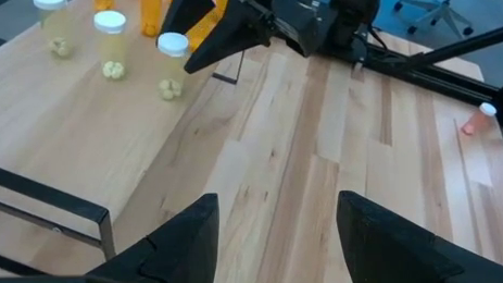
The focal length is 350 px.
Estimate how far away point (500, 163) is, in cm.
62.9
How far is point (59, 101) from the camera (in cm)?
31.5
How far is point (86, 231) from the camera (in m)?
0.242
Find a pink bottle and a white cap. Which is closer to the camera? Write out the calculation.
Pink bottle: at (477, 123), depth ≈ 65.3 cm
White cap: at (173, 41), depth ≈ 30.9 cm
Compare the depths: 30.9 < 65.3
Closer to the camera: white cap
